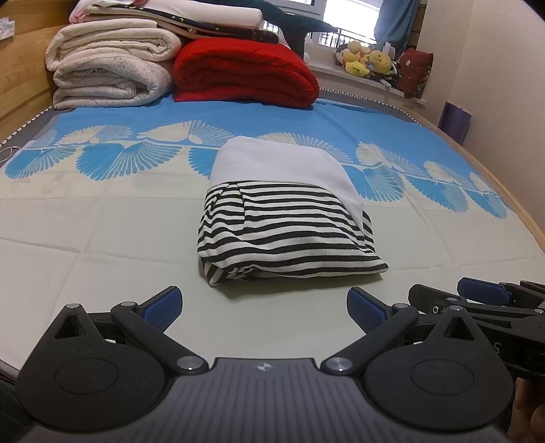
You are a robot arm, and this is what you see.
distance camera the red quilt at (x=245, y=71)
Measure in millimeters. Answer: About 786 millimeters.
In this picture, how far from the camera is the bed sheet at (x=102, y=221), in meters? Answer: About 0.348 meters.
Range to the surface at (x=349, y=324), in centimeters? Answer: About 28.6 centimeters.
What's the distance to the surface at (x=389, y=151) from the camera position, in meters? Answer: About 0.756 meters.
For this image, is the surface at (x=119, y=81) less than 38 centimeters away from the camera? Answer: No.
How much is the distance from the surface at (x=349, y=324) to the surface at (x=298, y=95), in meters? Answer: About 0.875 meters.
